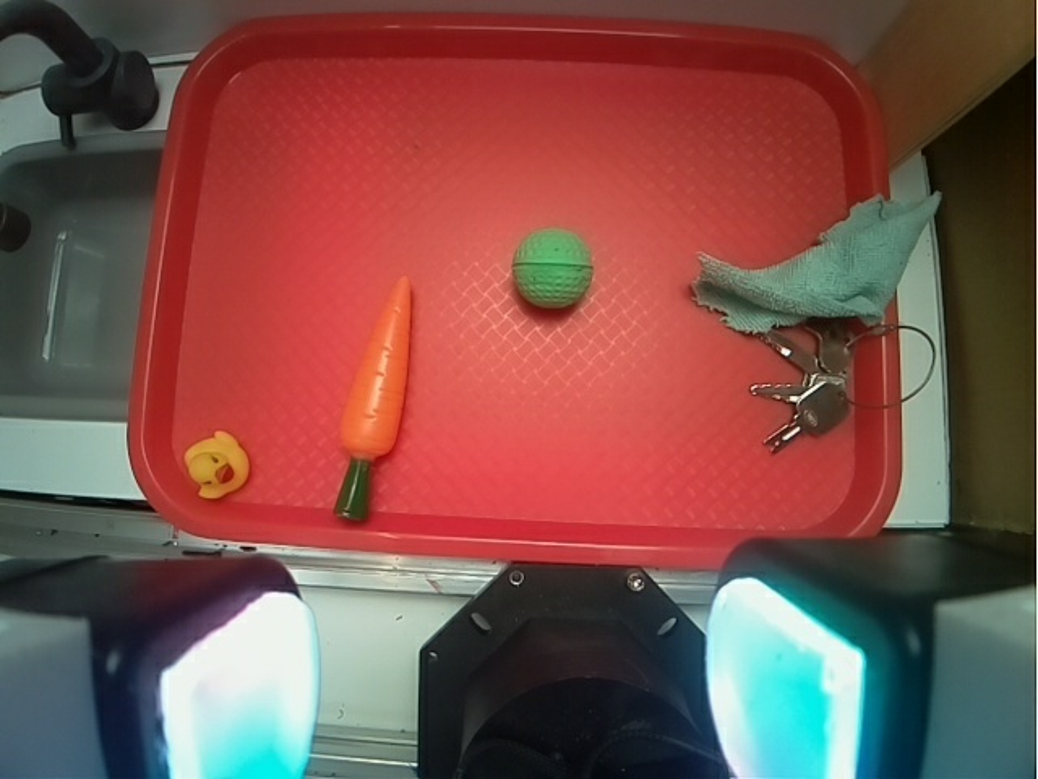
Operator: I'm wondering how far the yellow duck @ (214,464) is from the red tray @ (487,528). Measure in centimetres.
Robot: 15.1 centimetres
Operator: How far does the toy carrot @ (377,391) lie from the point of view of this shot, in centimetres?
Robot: 28.1 centimetres
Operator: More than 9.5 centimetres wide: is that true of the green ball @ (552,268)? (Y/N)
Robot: N
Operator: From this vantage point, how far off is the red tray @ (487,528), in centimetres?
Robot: 28.4 centimetres
